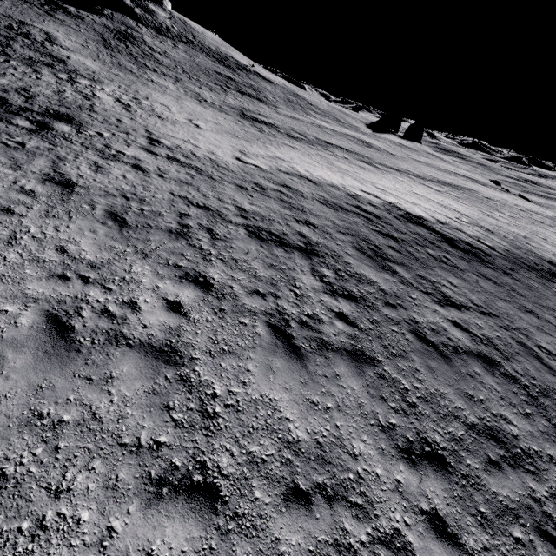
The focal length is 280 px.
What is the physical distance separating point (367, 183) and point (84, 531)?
837 inches

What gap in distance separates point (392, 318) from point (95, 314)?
281 inches

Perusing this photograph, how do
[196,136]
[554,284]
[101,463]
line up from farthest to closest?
1. [196,136]
2. [554,284]
3. [101,463]

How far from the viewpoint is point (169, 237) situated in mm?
7801

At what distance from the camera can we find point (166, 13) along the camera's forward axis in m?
60.4

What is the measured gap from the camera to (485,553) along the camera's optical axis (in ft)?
13.6

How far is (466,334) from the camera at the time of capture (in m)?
8.34

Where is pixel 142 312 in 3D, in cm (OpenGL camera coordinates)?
(-269, -68, -550)

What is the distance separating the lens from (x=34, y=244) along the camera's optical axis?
6121mm

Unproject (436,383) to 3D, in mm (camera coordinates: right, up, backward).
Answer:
(3678, -2449, -6449)

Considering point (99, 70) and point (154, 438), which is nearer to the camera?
point (154, 438)

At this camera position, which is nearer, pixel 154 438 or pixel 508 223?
pixel 154 438

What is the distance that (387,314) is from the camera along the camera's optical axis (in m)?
7.90

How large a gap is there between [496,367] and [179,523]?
8.31 m

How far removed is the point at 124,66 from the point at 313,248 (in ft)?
116

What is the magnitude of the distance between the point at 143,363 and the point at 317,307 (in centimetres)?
422

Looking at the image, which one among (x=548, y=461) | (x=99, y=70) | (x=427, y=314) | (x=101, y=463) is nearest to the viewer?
(x=101, y=463)

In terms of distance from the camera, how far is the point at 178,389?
179 inches

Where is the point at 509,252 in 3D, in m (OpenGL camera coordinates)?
(12.89, 1.43, -15.48)

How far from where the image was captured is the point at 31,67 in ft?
65.9

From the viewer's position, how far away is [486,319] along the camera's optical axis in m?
9.42

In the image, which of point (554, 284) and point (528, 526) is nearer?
point (528, 526)

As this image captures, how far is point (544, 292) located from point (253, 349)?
14437 millimetres
